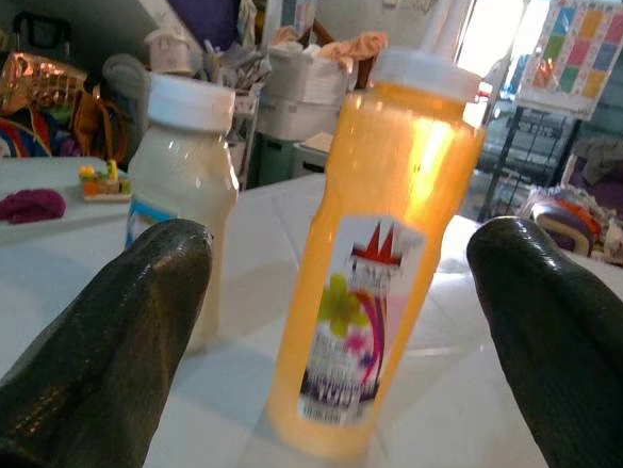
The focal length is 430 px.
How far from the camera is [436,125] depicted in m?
0.148

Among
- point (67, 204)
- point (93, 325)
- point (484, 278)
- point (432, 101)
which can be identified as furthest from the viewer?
point (67, 204)

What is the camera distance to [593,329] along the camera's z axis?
0.065m

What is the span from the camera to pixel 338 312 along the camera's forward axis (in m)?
0.169

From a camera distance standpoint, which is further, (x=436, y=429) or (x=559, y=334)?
(x=436, y=429)

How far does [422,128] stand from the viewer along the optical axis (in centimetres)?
14.8

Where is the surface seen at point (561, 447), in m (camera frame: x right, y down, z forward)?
(0.041, 0.035, 0.072)

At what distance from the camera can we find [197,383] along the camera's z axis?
218mm

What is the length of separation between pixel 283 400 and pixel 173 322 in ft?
0.432

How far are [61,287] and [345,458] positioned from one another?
0.192m

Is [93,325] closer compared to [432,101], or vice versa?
[93,325]

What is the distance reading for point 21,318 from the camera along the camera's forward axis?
0.226m

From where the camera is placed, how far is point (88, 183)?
1078mm

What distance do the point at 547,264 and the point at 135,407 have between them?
74mm

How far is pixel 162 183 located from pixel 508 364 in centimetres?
15.9

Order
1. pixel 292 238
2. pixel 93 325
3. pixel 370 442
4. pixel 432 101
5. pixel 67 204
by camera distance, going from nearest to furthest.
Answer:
pixel 93 325 < pixel 432 101 < pixel 370 442 < pixel 292 238 < pixel 67 204

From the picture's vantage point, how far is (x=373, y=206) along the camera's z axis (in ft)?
0.513

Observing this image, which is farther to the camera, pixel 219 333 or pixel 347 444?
pixel 219 333

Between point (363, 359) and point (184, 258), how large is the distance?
11.2cm

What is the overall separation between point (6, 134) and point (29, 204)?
1.863 ft

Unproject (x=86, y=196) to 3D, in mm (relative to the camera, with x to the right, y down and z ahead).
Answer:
(-567, -94, 1071)

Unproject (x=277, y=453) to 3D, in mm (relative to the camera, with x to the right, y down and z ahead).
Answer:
(-15, 99, 194)

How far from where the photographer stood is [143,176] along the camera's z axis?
0.198 meters
